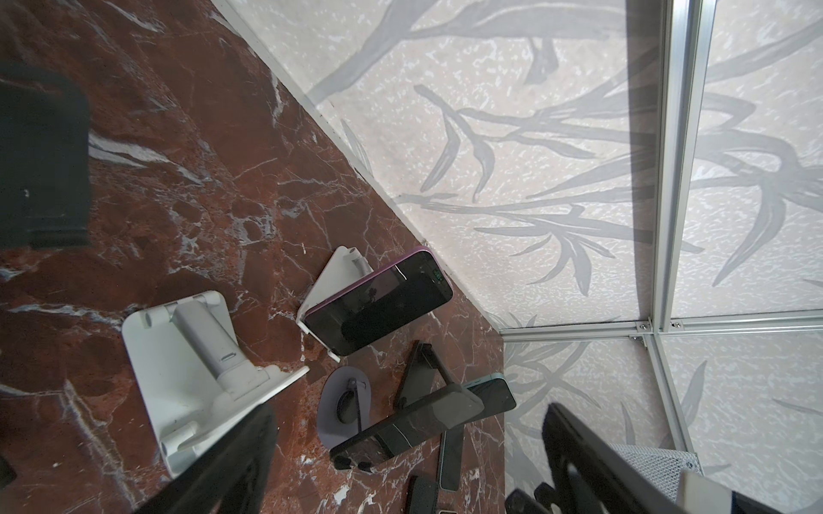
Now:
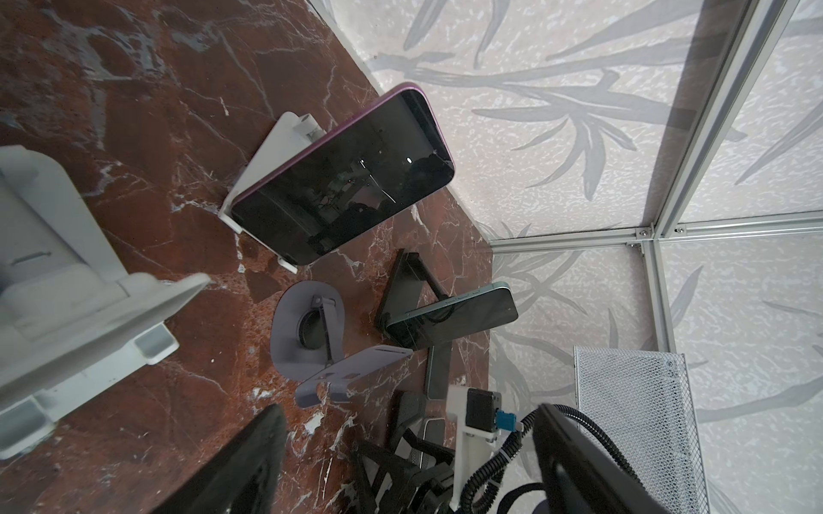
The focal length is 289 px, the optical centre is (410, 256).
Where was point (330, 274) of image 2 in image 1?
[361, 361]
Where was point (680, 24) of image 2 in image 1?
[619, 180]
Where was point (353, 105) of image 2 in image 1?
[383, 232]
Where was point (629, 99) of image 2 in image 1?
[596, 223]
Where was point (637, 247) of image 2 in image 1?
[639, 340]
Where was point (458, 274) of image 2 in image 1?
[468, 363]
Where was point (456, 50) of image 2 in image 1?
[459, 192]
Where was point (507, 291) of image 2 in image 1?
[503, 381]
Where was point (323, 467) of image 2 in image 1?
out of view
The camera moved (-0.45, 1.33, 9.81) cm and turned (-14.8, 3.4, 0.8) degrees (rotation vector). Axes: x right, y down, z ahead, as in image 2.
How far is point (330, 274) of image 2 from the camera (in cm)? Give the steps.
Match in image 1: (361, 361)
Lens distortion: small
Corrected for the turn = (361, 361) rotated by (14.8, -3.4, -0.8) degrees = (347, 284)
Disparity in x = 347 - 330 = 17 px
Pixels from centre = 347 - 410 = -63 px
Depth = (focal length · move right - pixels from centre · move ahead) / disparity = (289 · (-0.45) - (-63) · 9.81) / 17 = (-130.05 - (-618.03)) / 17 = 487.98 / 17 = 28.7 cm
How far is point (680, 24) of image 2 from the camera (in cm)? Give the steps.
Match in image 1: (619, 180)
Lens distortion: small, but non-square pixels can throw off triangulation
Depth by eye ≈ 31.3 cm
